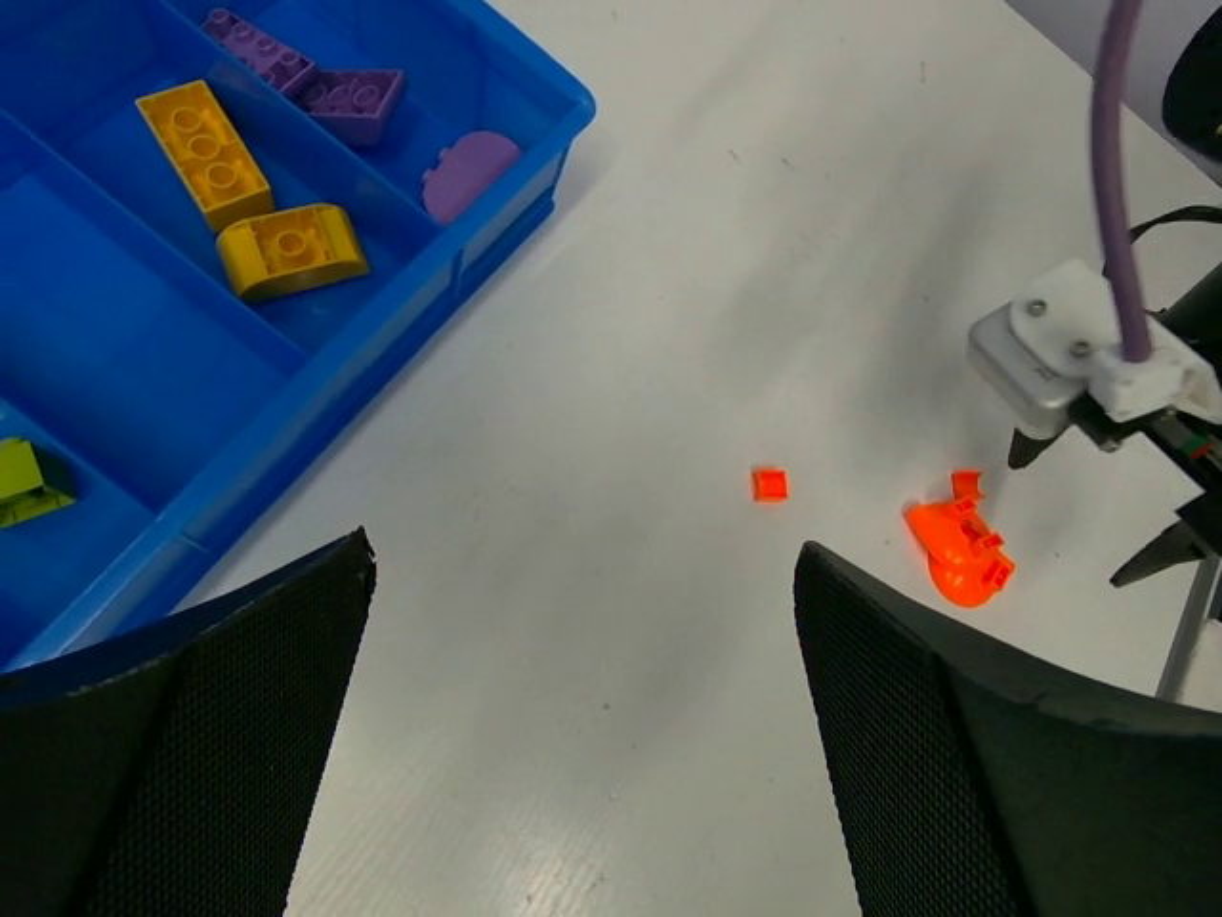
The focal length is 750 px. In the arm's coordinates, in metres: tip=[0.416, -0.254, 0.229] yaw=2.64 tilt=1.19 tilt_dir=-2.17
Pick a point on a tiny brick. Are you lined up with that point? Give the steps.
Tiny brick: at (768, 484)
Where the gripper would land if lowered straight down: (483, 632)
Offset right in the picture ≈ 0.148 m
Offset up in the picture ≈ 0.082 m
Picture right, in the arm's axes = (cos(yaw), sin(yaw)) = (cos(2.64), sin(2.64)) = (-0.877, 0.481)
Picture up, in the arm's axes = (-sin(yaw), cos(yaw)) = (-0.481, -0.877)
Move = offset right × picture right + offset up × picture up = 0.148 × (-0.877, 0.481) + 0.082 × (-0.481, -0.877) = (-0.169, -0.001) m
Target = tip + move = (0.416, -0.254) + (-0.169, -0.001) = (0.247, -0.255) m
Distance to move = √((-0.169)² + (-0.001)²) = 0.169 m
Lined up (within 0.02 m)? 0.169 ≥ 0.02, so no
